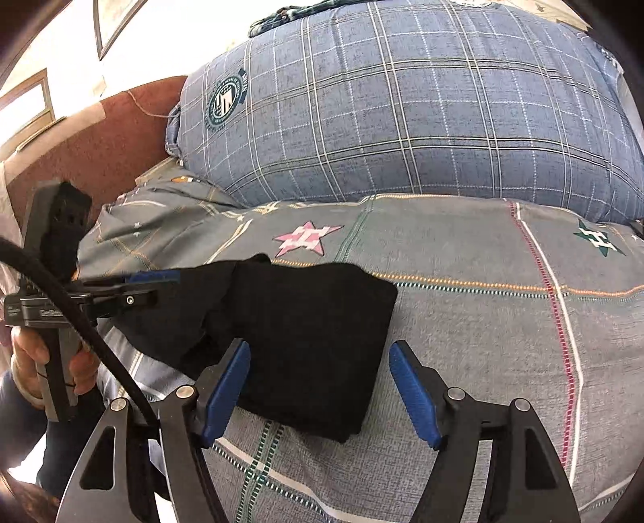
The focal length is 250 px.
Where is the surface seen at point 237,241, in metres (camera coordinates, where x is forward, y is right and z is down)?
(0.401, -0.139, -0.057)

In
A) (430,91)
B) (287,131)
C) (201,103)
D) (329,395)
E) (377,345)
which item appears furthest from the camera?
(201,103)

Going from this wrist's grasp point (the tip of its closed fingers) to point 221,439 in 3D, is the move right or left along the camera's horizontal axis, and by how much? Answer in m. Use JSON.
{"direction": "left", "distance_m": 0.080}

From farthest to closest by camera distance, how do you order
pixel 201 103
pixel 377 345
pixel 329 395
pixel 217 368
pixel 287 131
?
pixel 201 103, pixel 287 131, pixel 377 345, pixel 329 395, pixel 217 368

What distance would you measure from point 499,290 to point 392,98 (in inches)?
13.72

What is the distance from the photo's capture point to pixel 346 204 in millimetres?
413

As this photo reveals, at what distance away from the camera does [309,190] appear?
479 millimetres

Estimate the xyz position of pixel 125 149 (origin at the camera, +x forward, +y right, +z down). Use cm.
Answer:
(50.8, -59.2, -38.4)

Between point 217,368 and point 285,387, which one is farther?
point 285,387

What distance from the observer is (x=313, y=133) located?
412 mm

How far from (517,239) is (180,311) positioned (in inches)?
15.01

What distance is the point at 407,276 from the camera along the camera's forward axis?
230mm

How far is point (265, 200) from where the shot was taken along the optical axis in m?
0.537

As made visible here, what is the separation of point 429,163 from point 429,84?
5.76 inches

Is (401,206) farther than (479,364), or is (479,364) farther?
(401,206)

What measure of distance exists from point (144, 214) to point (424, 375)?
559 mm

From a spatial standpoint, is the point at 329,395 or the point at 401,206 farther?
the point at 401,206

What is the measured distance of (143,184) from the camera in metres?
0.521

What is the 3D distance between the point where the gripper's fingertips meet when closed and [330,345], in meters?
0.037

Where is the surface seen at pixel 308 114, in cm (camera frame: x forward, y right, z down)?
(39.9, -2.0, -30.4)

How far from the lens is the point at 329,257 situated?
289mm

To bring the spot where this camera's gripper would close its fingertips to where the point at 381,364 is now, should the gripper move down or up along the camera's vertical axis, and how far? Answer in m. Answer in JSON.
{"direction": "down", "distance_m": 0.029}

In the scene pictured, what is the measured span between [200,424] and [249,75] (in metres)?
0.614

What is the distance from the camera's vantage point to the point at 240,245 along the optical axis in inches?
15.09

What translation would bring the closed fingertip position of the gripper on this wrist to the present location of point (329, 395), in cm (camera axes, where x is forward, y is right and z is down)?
(1.2, 0.5, 3.8)

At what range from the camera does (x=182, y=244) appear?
45.5 cm

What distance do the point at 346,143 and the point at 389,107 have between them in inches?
4.08
